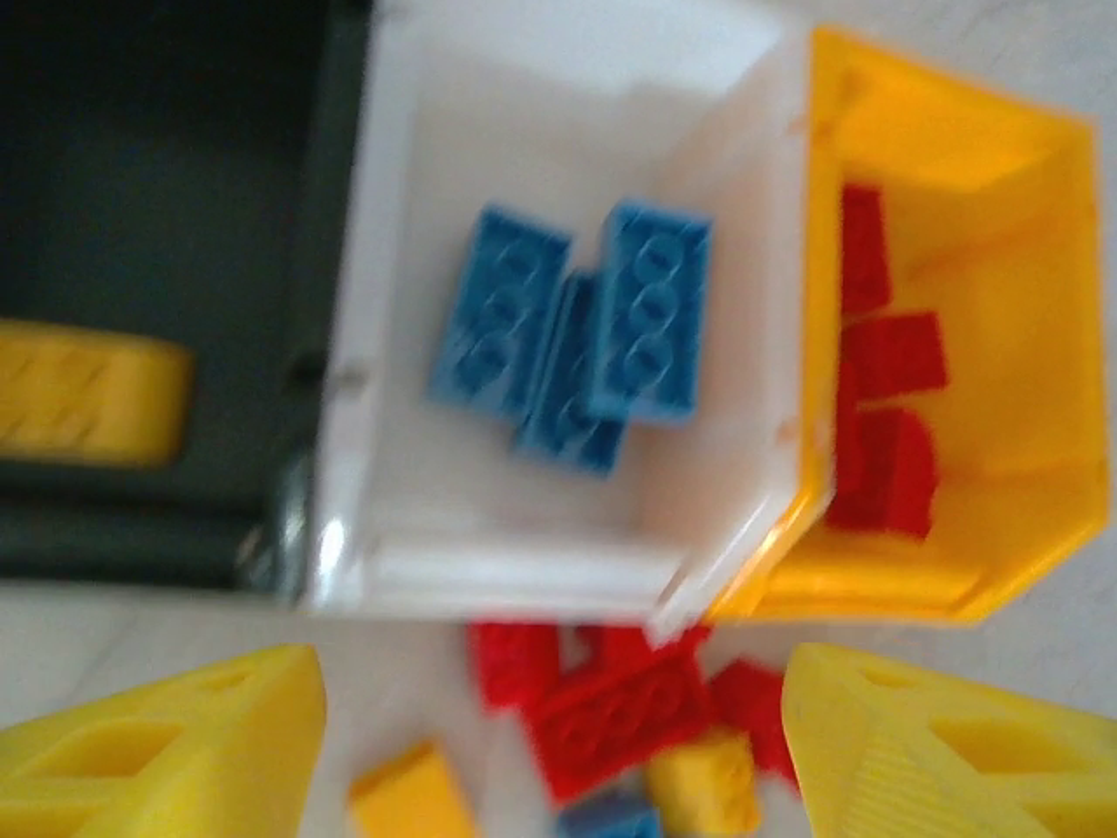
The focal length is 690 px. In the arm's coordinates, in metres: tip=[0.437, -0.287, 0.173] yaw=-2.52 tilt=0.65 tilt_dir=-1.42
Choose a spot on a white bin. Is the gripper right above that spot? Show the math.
White bin: at (505, 568)
Where the gripper would land: (429, 586)
Gap right in the image ~ 0.022 m
Gap up in the image ~ 0.004 m
Image right, in the arm's axes = (cos(yaw), sin(yaw)) = (cos(-2.52), sin(-2.52)) = (-0.813, -0.582)
Image up, in the arm's axes = (-sin(yaw), cos(yaw)) = (0.582, -0.813)
Move = gap right * image right + gap up * image up = 0.022 * (-0.813, -0.582) + 0.004 * (0.582, -0.813) = (-0.016, -0.016) m
New position = tip + move = (0.437, -0.287) + (-0.016, -0.016) = (0.421, -0.303) m
Distance to move = sqrt((-0.016)**2 + (-0.016)**2) = 0.023 m
Lined up (within 0.02 m)? 0.023 >= 0.02, so no
